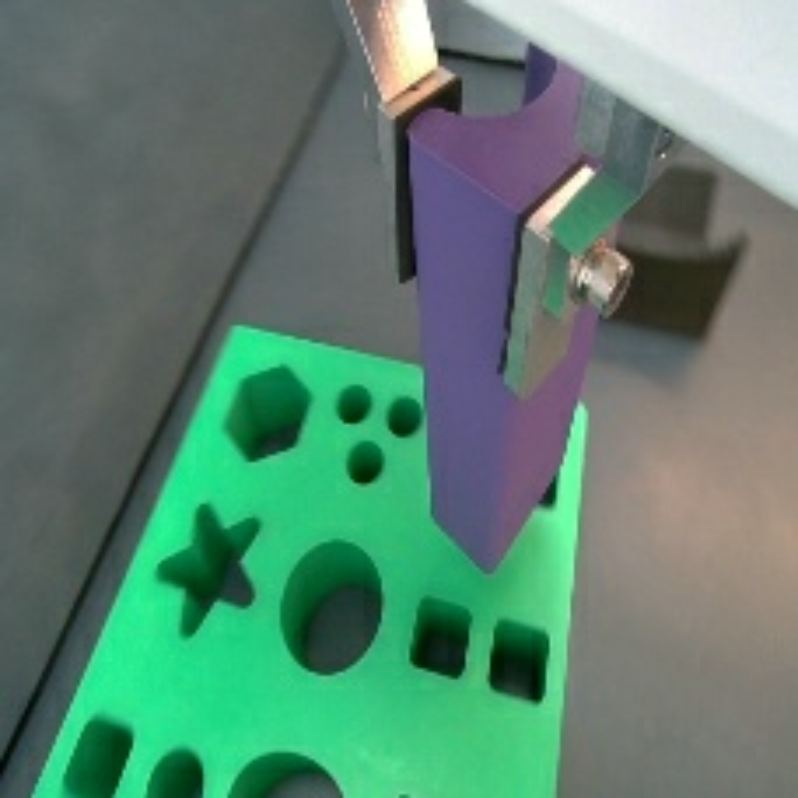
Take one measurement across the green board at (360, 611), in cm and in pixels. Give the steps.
Actual size ≈ 23.2 cm
Edges: (120, 591), (567, 629)
Apparent size = √((567 − 120)² + (629 − 591)²) = 449 px
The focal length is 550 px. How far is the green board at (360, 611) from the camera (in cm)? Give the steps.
Depth = focal length × actual size / apparent size = 550 × 23.2 / 449 = 28.4 cm
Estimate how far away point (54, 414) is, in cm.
33.3
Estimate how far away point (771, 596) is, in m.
0.326
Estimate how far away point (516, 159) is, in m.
0.127
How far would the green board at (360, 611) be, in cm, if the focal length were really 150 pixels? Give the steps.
Depth = focal length × actual size / apparent size = 150 × 23.2 / 449 = 7.8 cm
